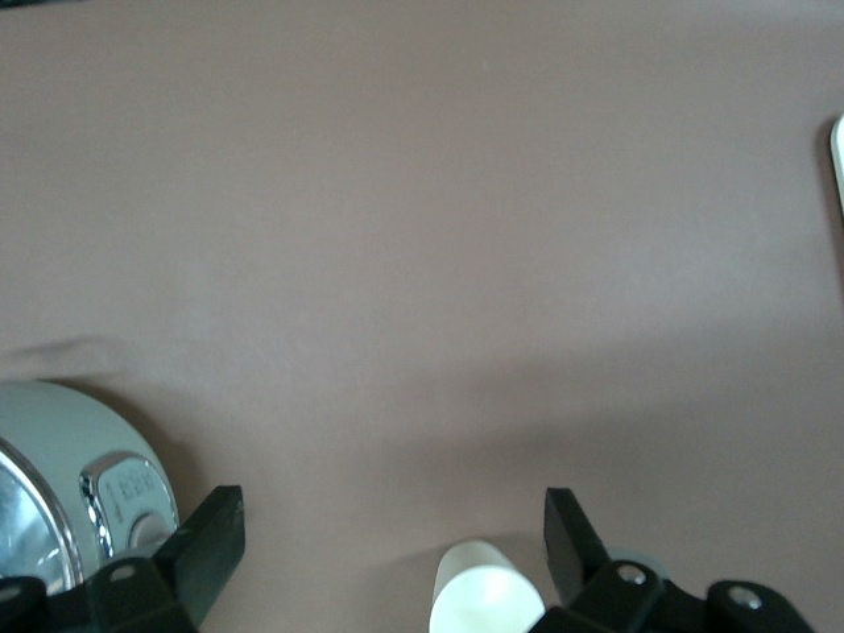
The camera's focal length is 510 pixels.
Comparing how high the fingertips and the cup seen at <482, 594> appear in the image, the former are higher.
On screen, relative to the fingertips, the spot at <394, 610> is lower.
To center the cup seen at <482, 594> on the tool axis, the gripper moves 4.6 centimeters to the right and 12.7 centimeters down.
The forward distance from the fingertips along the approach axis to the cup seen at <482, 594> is 15.3 centimeters.
